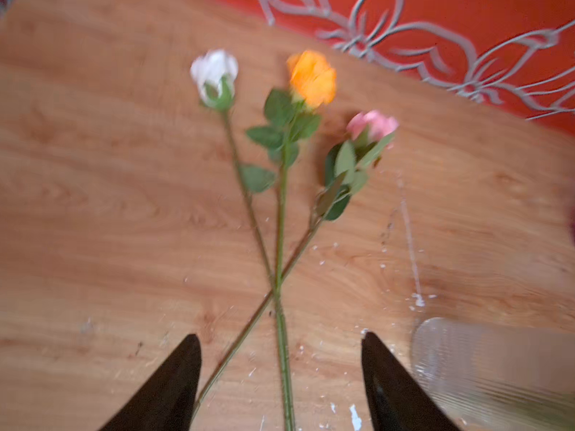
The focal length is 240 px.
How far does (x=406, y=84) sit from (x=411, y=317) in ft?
1.187

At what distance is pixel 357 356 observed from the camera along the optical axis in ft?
0.869

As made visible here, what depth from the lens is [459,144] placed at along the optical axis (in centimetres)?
41.4

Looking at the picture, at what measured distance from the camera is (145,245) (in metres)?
0.243

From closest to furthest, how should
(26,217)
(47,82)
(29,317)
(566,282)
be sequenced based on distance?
(29,317) < (26,217) < (47,82) < (566,282)

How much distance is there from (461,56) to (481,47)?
2.8 centimetres

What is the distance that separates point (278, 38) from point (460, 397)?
0.488 metres

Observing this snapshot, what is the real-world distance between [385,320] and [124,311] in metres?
0.272

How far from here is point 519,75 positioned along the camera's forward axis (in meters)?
0.440

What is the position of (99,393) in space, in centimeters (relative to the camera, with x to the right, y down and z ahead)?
(-15.6, 13.8, 20.1)

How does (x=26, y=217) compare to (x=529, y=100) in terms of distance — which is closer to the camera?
(x=26, y=217)

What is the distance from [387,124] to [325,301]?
22.1 cm

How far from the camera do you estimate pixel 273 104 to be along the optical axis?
327 millimetres

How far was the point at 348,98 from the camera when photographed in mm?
382

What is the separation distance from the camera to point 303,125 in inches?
12.55

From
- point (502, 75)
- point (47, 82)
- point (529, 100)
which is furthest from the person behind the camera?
point (529, 100)

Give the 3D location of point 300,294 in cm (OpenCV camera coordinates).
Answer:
(1.4, 8.0, 26.9)

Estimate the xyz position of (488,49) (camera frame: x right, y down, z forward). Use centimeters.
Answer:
(33.5, -25.9, 40.8)

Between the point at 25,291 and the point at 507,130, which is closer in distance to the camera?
the point at 25,291

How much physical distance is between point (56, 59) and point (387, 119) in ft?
1.365

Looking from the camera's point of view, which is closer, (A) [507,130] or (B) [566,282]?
(B) [566,282]

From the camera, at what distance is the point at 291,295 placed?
26.7 centimetres

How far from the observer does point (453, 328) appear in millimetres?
263
